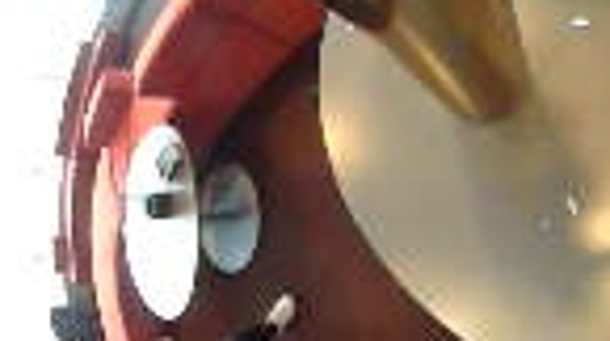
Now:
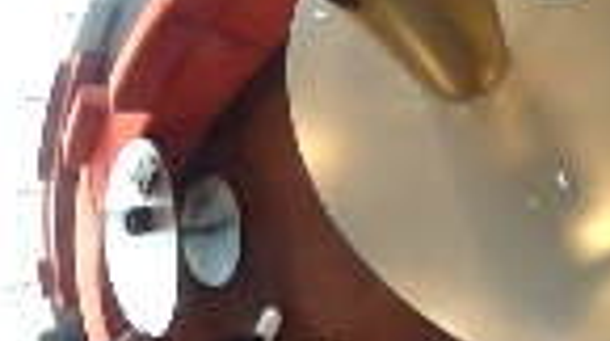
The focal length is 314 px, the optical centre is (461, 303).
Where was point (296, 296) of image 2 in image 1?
[310, 288]
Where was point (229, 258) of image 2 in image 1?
[246, 247]
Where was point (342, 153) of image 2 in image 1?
[368, 161]
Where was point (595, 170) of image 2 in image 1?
[606, 194]
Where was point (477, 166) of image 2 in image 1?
[495, 184]
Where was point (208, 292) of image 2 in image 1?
[224, 279]
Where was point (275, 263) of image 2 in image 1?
[291, 254]
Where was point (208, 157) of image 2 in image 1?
[231, 147]
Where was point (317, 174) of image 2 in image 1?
[343, 179]
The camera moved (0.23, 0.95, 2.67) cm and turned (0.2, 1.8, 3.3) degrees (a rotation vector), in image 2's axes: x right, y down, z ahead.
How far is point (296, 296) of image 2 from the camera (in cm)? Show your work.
Same point in image 1: (310, 288)
Lens distortion: too large to triangulate
Depth by eye ≈ 138.8 cm
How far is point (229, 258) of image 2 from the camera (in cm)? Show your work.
Same point in image 1: (246, 247)
Lens distortion: too large to triangulate
Depth by eye ≈ 146.8 cm
